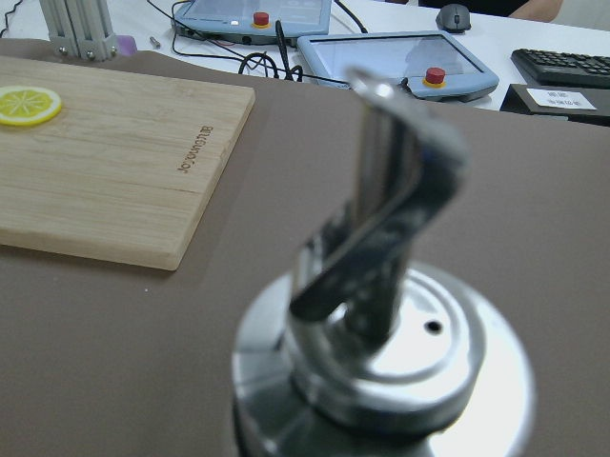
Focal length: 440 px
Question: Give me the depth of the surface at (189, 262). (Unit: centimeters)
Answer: 30.2

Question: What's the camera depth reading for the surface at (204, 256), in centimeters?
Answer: 30.7

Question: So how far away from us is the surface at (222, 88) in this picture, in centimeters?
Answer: 45.4

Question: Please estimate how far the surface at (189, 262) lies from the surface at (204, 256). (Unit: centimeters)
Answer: 1.1

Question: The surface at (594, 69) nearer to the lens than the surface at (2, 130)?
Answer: No

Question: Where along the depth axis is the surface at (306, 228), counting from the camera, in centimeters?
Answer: 33.2

